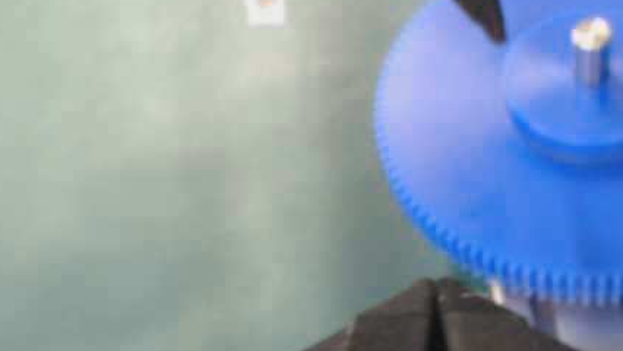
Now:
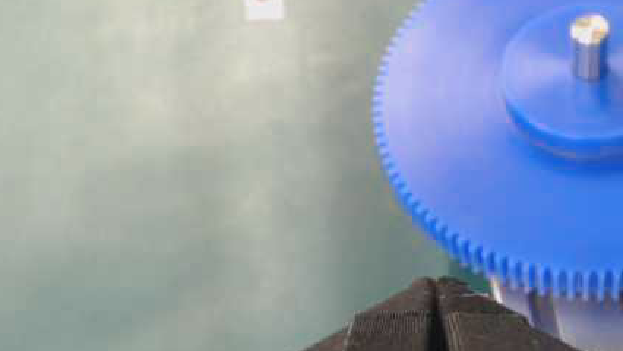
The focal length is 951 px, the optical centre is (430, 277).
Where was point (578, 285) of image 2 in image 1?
[578, 290]
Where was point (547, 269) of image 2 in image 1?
[548, 274]
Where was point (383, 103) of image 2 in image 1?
[385, 107]
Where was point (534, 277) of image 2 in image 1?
[535, 281]
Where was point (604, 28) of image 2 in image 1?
[605, 34]
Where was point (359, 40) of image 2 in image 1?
[359, 44]
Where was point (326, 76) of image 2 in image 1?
[327, 80]
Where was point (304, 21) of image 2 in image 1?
[305, 25]
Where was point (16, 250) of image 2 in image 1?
[16, 253]
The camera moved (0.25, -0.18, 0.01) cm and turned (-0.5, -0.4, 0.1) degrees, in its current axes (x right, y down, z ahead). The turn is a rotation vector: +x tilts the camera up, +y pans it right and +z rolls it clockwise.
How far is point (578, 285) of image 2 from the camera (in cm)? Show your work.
Same point in image 1: (578, 290)
Lens distortion: small
With the camera's turn undone = (578, 290) rotated by (0.5, 0.4, -0.1) degrees = (585, 281)
Parallax in x = 585 − 578 = 7 px, too small to triangulate
Estimated depth ≈ 28.9 cm
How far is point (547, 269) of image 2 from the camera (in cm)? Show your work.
Same point in image 1: (548, 274)
Lens distortion: small
With the camera's turn undone = (548, 274) rotated by (0.5, 0.4, -0.1) degrees = (555, 265)
Parallax in x = 555 − 547 = 8 px, too small to triangulate
Estimated depth ≈ 28.6 cm
